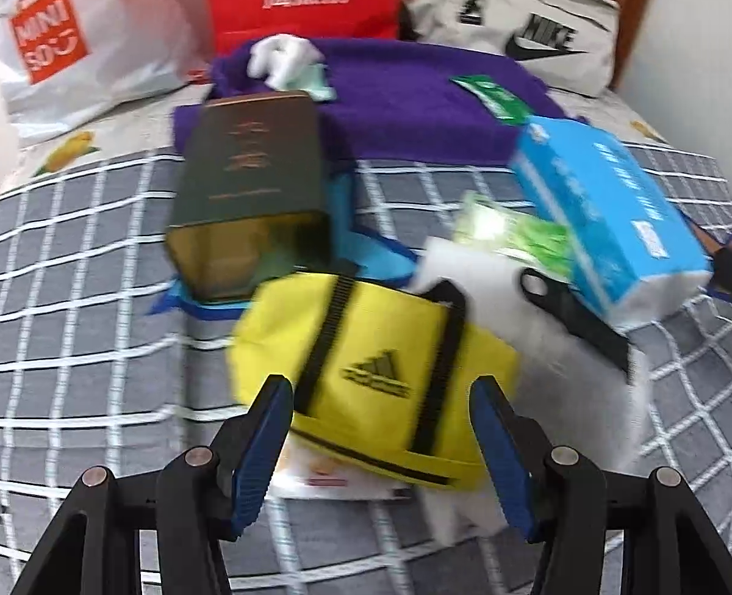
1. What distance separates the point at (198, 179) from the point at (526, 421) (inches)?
6.6
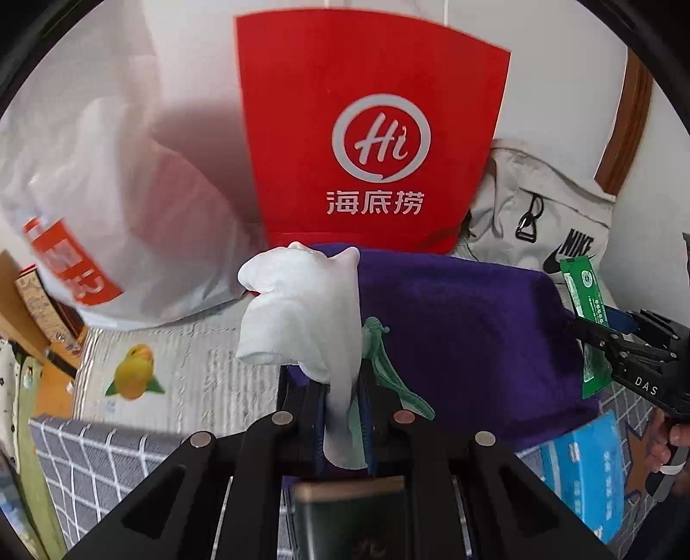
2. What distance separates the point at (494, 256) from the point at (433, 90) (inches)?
8.9
